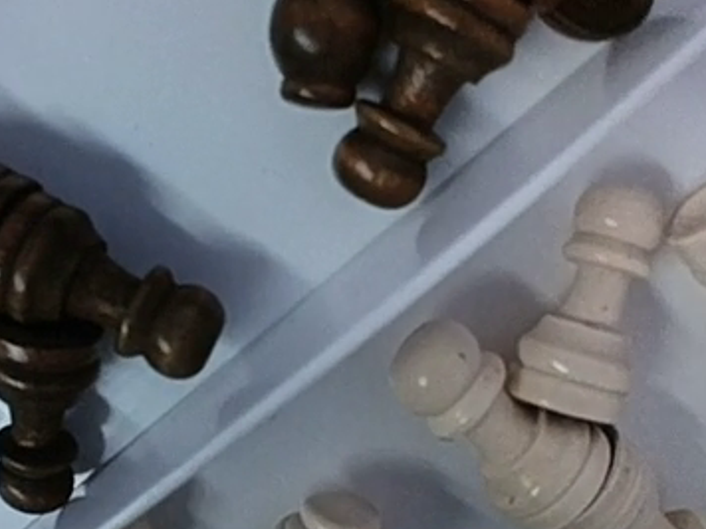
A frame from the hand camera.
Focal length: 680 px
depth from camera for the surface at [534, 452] about 72 millimetres
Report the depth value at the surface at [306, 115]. about 79 millimetres
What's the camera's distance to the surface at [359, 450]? about 86 millimetres
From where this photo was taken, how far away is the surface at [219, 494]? about 87 millimetres
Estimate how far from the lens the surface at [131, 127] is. about 79 millimetres
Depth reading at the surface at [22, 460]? about 76 millimetres
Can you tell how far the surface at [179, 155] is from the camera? about 80 millimetres
